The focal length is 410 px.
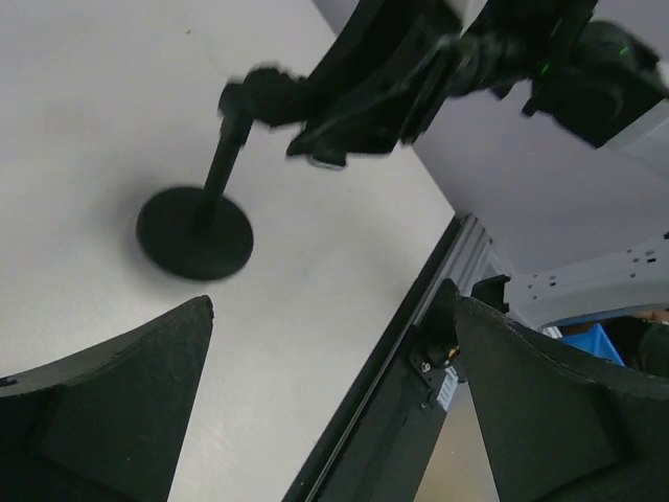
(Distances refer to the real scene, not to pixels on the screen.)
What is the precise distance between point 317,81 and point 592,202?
0.657 meters

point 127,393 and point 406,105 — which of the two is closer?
point 127,393

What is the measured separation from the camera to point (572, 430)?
7.6cm

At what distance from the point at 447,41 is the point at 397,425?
47.7 centimetres

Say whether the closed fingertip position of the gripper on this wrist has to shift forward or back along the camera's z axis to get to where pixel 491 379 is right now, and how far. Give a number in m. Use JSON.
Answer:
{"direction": "back", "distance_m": 0.034}

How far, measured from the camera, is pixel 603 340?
33.54 inches

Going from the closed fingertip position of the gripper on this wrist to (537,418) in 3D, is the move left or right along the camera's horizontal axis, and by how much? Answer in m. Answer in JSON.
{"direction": "right", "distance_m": 0.046}

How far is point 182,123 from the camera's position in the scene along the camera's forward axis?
48.0 cm

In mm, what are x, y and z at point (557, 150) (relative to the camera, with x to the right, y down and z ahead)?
(384, -187, 708)

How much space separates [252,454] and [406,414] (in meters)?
0.236

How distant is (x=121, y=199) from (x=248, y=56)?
0.297m

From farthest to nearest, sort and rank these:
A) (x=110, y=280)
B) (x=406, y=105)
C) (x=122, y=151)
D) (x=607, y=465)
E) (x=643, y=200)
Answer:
(x=643, y=200) → (x=122, y=151) → (x=110, y=280) → (x=406, y=105) → (x=607, y=465)

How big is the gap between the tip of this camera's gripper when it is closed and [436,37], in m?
0.173

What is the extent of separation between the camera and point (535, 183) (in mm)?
761

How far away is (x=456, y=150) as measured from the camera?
796mm

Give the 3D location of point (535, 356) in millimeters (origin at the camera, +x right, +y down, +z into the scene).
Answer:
(44, 22, 90)

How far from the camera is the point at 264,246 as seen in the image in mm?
505

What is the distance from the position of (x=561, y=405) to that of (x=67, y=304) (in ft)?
1.284

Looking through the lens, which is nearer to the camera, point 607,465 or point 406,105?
point 607,465

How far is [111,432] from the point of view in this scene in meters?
0.085

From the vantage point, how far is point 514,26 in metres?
0.283

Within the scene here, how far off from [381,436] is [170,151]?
435 mm

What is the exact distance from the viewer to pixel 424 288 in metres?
0.691

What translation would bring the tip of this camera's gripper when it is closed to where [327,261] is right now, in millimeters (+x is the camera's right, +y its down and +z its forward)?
(-11, -11, 415)

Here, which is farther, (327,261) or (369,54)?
(327,261)

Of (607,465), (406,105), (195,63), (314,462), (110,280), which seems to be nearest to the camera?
(607,465)

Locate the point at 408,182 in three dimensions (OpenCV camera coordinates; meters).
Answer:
(0.130, -0.137, 0.747)
